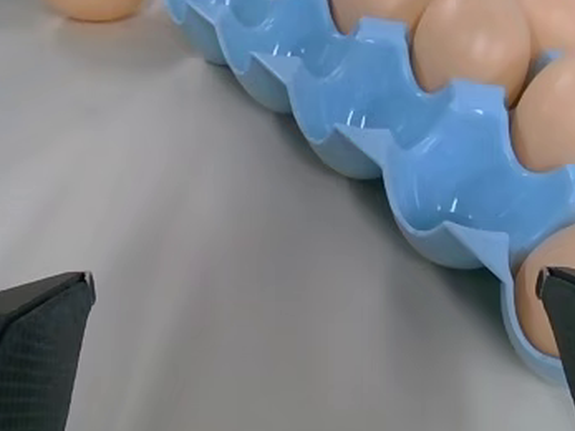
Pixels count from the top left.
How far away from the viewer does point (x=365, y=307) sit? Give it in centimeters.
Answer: About 18.9 cm
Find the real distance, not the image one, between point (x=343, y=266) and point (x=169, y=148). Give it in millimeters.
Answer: About 79 mm
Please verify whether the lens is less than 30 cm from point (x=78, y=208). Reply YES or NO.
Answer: YES
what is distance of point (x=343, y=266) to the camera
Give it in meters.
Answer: About 0.201 m
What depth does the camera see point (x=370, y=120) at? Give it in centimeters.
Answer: About 23.4 cm
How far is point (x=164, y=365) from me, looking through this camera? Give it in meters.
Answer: About 0.167 m
